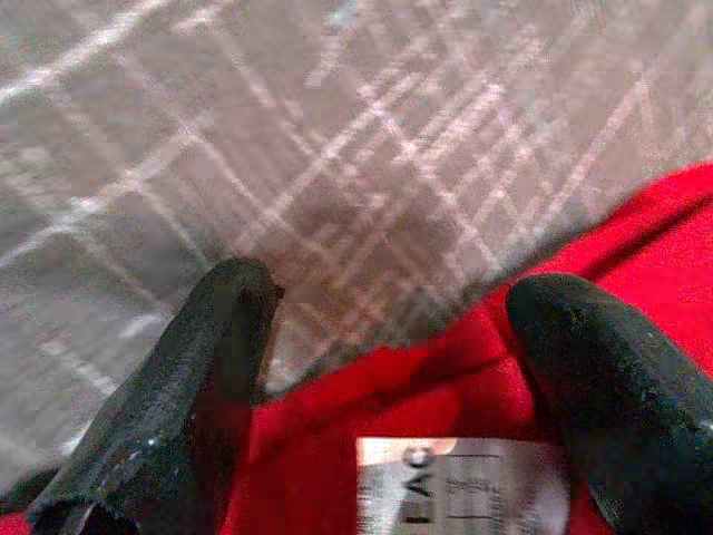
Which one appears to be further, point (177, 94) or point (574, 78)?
point (574, 78)

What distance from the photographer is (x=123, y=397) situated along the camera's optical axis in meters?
0.06

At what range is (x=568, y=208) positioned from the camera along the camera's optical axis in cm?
14.6

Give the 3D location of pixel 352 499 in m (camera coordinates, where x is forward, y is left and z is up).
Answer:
(0.088, 0.001, -0.047)

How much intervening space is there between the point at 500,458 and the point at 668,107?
14.9 cm

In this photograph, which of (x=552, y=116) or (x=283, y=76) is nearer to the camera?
(x=283, y=76)

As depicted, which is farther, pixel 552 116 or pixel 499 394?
pixel 552 116

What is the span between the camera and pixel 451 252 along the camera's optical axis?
0.409 ft

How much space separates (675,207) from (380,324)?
0.348 feet

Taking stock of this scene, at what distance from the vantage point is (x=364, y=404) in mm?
103

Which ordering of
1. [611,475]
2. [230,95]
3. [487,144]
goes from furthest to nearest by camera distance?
1. [487,144]
2. [230,95]
3. [611,475]

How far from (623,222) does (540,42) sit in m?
0.06

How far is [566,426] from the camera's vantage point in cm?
7.9

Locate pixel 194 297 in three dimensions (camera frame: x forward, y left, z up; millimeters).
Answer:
(79, 29, -6)

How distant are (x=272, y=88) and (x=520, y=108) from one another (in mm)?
75

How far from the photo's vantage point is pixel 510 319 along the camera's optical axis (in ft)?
0.32

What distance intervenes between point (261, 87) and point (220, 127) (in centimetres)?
1.2

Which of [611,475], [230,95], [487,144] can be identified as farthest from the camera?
[487,144]

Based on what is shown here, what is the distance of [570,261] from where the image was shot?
138 millimetres

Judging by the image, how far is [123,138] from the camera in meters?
0.08

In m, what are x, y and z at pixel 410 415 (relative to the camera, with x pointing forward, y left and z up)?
(0.097, -0.011, -0.033)

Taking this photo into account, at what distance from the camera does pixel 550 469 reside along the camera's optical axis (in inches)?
3.41

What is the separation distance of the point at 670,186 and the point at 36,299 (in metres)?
0.19
